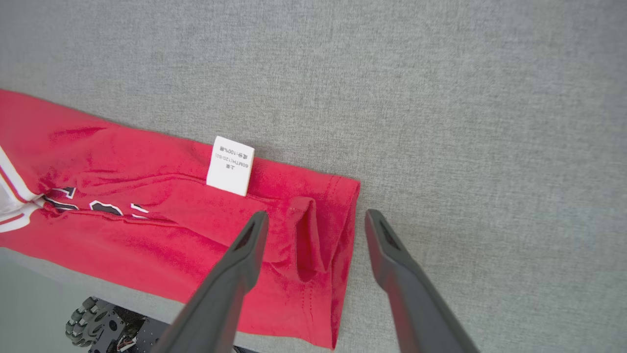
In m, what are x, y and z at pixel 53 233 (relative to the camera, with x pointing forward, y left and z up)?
(0.203, 0.229, -0.033)

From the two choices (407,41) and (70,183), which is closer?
(407,41)

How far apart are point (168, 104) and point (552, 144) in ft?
0.801

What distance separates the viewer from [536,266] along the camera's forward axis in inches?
5.38

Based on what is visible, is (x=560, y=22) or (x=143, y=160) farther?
(x=143, y=160)

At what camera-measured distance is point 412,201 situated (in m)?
0.146

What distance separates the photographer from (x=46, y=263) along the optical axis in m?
0.224

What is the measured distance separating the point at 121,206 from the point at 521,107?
0.914 ft

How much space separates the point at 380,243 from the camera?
90 millimetres

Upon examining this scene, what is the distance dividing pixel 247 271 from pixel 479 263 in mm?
138

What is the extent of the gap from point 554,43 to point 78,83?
13.32 inches

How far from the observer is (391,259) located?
8.2 cm

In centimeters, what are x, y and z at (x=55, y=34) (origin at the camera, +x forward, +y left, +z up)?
(20.1, 23.2, 14.5)

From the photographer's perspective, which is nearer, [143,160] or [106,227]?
[143,160]

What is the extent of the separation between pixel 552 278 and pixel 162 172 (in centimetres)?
25.6

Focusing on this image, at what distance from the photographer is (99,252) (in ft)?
0.629

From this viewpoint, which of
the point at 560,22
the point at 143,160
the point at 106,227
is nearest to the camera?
the point at 560,22

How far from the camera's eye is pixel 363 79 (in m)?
0.145

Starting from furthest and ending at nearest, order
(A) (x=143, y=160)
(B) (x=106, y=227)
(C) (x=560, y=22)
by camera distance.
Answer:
(B) (x=106, y=227)
(A) (x=143, y=160)
(C) (x=560, y=22)

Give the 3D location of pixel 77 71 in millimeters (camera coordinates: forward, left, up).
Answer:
(194, 199, 105)

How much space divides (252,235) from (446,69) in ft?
0.459

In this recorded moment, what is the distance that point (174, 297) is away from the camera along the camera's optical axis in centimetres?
18.5

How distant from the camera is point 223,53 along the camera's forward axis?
161 mm
